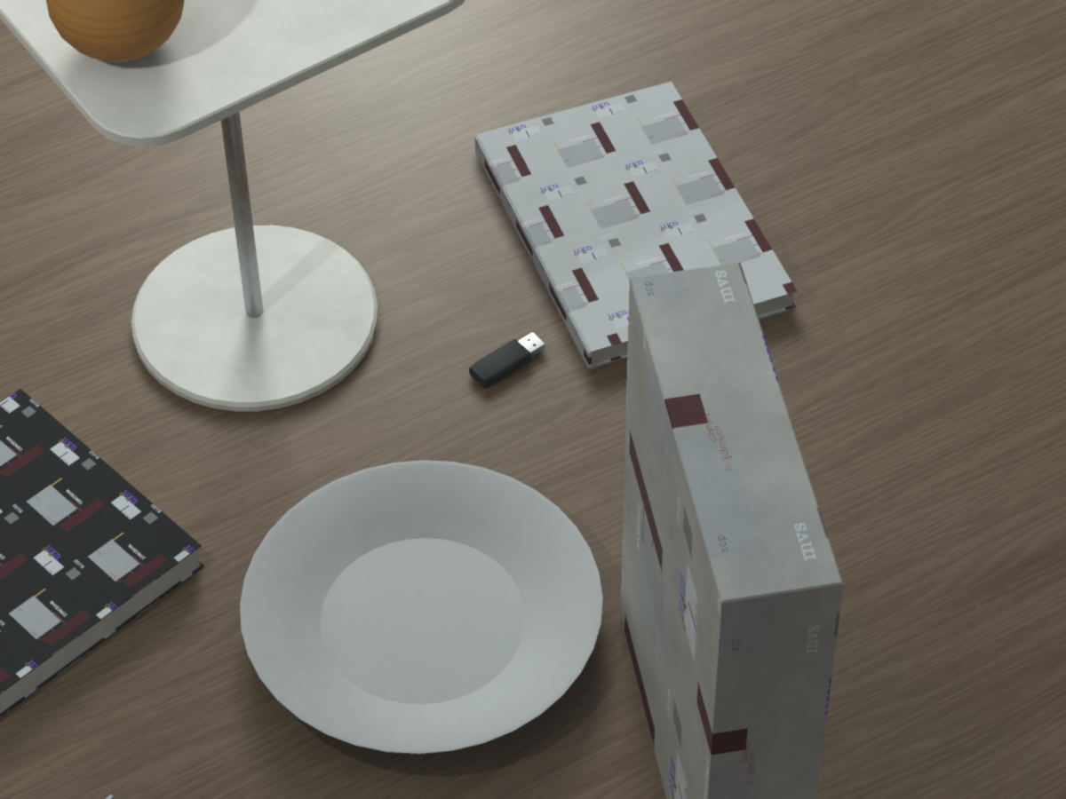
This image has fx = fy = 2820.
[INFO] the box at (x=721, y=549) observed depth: 1.2 metres
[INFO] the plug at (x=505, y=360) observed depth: 1.7 metres
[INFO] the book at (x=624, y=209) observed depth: 1.7 metres
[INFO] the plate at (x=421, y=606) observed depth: 1.6 metres
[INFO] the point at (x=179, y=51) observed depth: 1.4 metres
